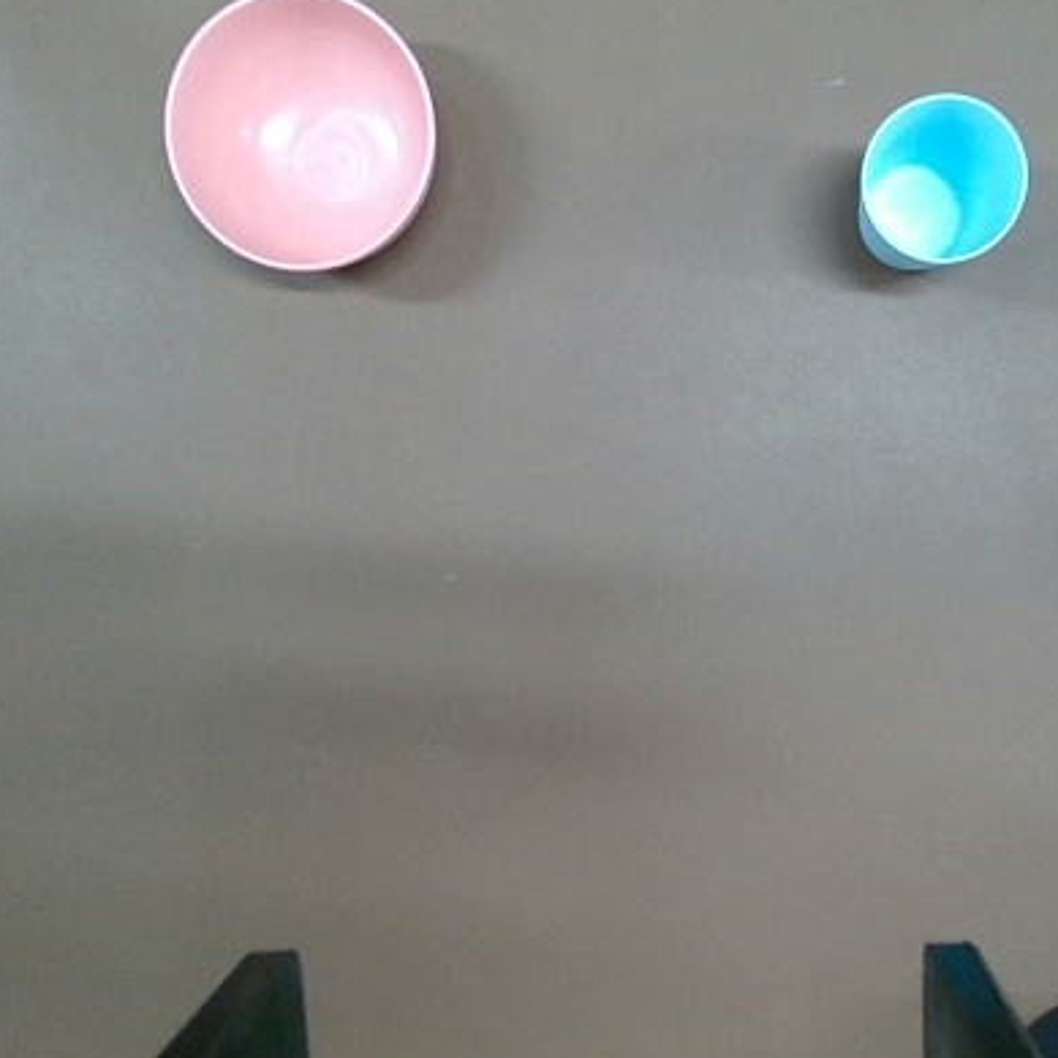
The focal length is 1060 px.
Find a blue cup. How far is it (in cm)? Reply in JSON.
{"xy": [942, 164], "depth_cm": 54.4}
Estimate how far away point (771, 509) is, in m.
0.58
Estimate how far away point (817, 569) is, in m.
0.59
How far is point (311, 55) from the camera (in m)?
0.54
